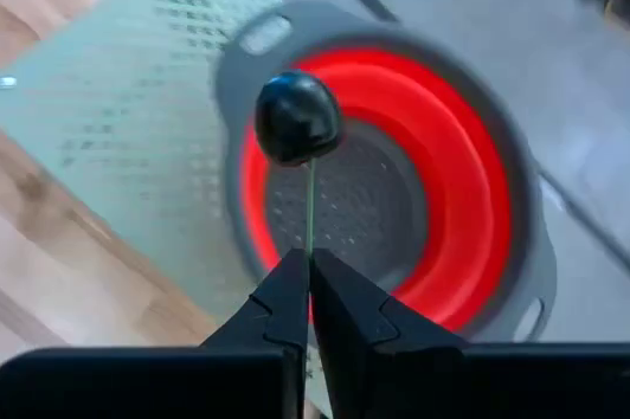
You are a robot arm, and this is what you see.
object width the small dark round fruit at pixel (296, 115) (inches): 0.9
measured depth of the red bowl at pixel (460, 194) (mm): 273
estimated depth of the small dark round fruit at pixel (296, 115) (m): 0.096
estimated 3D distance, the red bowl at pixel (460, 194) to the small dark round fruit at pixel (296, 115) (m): 0.217
